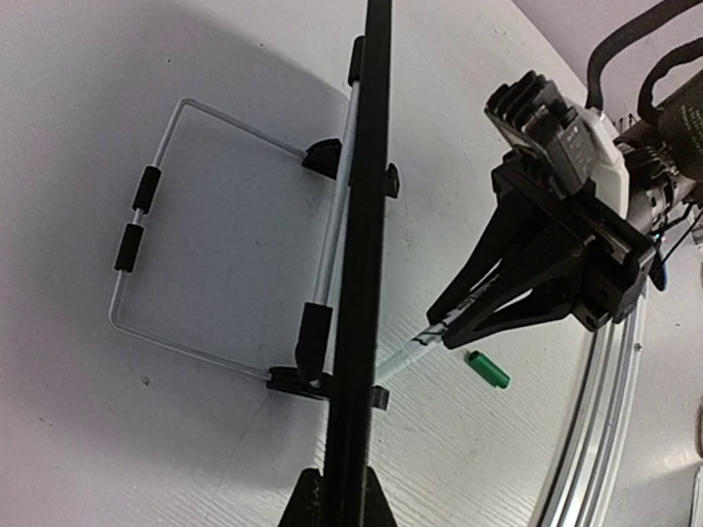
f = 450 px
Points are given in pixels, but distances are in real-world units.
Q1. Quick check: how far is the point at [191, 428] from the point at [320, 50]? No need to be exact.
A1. Roughly 32 cm in a straight line.

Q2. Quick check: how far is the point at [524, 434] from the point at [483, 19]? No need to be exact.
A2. Roughly 53 cm in a straight line.

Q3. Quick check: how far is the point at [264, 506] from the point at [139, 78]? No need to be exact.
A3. Roughly 28 cm in a straight line.

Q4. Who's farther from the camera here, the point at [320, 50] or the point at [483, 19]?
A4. Probably the point at [483, 19].

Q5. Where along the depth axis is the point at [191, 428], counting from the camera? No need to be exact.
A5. About 23 cm.

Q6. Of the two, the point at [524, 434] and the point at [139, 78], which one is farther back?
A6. the point at [524, 434]

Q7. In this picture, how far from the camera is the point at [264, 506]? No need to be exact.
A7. The point at [264, 506] sits about 23 cm away.

